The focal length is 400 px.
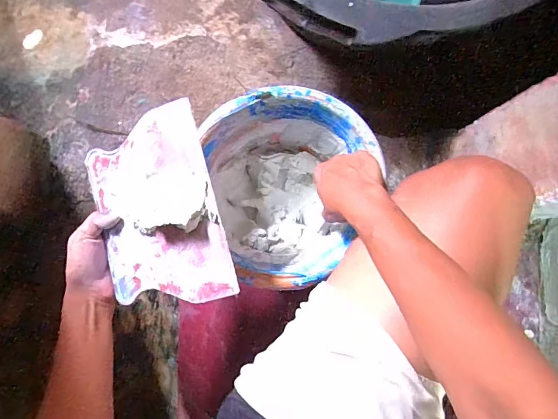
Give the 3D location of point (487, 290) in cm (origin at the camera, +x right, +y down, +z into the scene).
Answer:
(19.6, 7.6, 37.4)

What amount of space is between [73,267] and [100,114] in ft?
1.155

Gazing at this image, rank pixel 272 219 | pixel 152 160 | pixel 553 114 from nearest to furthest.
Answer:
pixel 553 114 < pixel 152 160 < pixel 272 219

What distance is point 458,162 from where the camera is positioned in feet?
1.273

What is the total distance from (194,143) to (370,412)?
320 millimetres

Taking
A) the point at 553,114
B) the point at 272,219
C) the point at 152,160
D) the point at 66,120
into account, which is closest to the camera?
the point at 553,114

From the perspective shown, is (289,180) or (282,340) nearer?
(282,340)

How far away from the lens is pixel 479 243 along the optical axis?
373 millimetres

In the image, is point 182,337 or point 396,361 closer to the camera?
point 396,361

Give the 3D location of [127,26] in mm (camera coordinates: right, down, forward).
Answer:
(-270, -327, 708)

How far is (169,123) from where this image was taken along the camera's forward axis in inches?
16.91

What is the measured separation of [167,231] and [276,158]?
0.238m

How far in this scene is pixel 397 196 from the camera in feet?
1.386

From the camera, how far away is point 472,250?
37.3 cm

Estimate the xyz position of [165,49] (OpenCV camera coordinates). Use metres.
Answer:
(-0.198, -0.280, 0.695)

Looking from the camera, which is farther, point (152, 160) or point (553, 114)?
point (152, 160)

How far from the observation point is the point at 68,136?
676mm

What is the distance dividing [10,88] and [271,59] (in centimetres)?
45.7

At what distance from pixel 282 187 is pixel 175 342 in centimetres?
30.7

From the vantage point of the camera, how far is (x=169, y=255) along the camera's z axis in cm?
42.8

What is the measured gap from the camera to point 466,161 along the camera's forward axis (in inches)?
15.12

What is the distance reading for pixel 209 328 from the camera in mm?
653

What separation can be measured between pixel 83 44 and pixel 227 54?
259 millimetres
